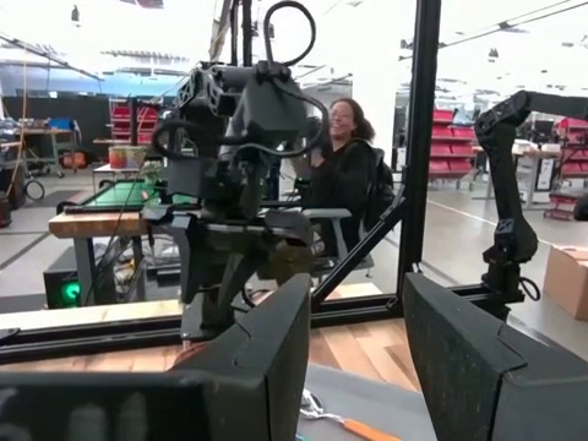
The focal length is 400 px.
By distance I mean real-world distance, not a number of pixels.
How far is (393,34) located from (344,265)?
15.628ft

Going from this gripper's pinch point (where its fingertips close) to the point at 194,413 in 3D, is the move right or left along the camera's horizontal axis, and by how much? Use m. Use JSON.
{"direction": "left", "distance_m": 0.028}

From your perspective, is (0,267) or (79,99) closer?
(0,267)

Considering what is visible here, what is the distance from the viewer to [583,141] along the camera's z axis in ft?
17.49

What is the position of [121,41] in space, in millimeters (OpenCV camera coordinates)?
(-2141, -2246, 5139)

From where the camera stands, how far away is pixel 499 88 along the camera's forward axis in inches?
207.32

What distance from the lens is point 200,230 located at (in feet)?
1.40

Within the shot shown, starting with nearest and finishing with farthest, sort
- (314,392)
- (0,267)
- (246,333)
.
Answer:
(246,333)
(314,392)
(0,267)

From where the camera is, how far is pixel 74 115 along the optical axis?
17.705 feet

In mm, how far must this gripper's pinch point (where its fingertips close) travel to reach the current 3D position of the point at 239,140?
307

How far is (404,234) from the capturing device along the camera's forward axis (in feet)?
2.49

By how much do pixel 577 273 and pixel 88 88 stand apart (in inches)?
227.60

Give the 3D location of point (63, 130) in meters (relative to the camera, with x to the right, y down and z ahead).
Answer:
(-2.926, -1.146, 5.281)

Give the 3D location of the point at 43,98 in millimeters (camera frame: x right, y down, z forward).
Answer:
(-3179, -1554, 5305)

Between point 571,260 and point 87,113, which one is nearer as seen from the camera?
point 571,260

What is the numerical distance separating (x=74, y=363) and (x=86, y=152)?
5550mm

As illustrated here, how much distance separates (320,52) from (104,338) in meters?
5.32

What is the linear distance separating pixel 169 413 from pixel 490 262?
3.111ft

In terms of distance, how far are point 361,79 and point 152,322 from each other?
488.4 centimetres

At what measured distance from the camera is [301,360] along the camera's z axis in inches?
3.50

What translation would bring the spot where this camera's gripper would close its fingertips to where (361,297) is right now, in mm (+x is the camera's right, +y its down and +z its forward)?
(126, 142, 723)

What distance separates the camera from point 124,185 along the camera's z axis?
215.2 cm

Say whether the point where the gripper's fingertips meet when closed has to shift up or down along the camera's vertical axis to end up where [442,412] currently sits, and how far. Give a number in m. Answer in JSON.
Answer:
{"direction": "down", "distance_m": 0.019}

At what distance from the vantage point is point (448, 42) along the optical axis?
5.09m

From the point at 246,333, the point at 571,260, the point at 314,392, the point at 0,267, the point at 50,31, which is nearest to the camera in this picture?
the point at 246,333

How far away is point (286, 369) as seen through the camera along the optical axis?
68mm

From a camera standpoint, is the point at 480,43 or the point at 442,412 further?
the point at 480,43
